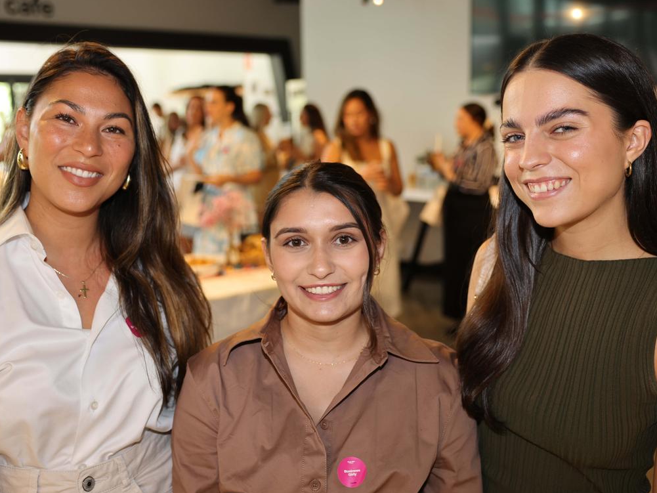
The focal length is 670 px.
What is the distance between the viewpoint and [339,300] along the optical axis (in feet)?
5.37

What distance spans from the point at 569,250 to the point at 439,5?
18.8 feet

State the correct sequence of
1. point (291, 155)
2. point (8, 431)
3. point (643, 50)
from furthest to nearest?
point (291, 155) → point (643, 50) → point (8, 431)

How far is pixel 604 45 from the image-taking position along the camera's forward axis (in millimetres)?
1430

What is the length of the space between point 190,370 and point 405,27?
6.14 metres

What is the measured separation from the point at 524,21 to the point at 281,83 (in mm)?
4509

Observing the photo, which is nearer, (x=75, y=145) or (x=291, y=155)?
(x=75, y=145)

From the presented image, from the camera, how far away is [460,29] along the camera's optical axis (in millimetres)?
6648

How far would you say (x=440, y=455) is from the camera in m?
1.62

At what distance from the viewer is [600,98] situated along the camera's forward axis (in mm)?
1398

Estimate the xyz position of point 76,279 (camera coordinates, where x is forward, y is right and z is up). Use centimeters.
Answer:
(176, -66, -9)

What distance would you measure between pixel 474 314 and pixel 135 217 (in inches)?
38.5

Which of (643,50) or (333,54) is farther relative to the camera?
(333,54)

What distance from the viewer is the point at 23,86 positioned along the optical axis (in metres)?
8.08

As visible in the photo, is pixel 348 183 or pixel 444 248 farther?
pixel 444 248

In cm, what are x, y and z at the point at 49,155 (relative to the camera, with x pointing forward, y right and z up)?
(164, -68, 22)

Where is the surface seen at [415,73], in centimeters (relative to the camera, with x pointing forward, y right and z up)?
(707, 92, 183)

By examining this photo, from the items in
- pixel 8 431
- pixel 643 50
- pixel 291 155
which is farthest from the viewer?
pixel 291 155

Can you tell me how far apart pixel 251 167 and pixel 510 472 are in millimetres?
3443

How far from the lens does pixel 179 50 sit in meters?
8.66

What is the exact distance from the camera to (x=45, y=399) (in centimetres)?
154

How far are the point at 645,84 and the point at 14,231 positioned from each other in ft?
4.93

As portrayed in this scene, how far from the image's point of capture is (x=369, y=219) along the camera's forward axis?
5.52 ft
